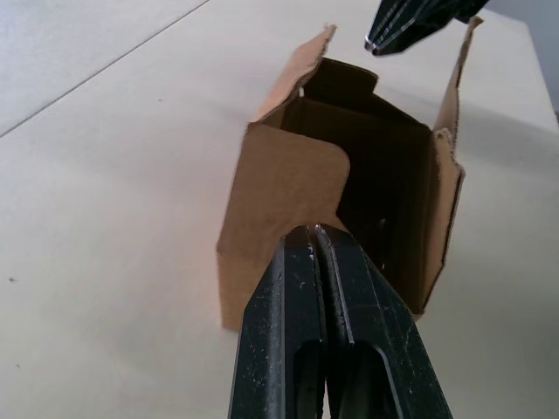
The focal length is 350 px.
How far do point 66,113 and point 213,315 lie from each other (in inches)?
6.66

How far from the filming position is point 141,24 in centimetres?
30.1

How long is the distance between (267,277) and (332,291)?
0.014 metres

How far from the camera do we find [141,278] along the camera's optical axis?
0.156 meters

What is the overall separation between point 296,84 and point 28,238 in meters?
0.145

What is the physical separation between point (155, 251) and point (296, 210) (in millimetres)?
92

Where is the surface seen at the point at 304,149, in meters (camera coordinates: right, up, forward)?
(0.008, 0.018, 0.105)

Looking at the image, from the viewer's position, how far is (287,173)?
105 mm

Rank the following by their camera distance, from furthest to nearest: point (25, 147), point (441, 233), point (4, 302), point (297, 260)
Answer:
point (25, 147)
point (4, 302)
point (441, 233)
point (297, 260)

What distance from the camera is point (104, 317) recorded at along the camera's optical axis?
0.466 feet

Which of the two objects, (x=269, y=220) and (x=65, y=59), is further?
(x=65, y=59)

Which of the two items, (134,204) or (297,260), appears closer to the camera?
(297,260)

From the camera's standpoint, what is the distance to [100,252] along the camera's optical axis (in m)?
0.162

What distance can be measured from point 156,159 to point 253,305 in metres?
0.167

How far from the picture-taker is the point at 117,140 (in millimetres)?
213

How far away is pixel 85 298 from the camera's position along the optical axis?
5.75 inches

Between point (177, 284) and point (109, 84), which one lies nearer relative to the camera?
point (177, 284)

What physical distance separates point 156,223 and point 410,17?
0.152 metres

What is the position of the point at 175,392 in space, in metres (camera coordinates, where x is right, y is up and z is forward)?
(-0.039, -0.069, 0.127)

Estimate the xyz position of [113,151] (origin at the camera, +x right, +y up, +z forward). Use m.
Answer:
(-0.101, 0.035, 0.207)

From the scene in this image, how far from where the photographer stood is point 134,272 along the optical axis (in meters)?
0.157

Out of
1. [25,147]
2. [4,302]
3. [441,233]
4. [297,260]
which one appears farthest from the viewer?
[25,147]

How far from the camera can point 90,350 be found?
0.133 m
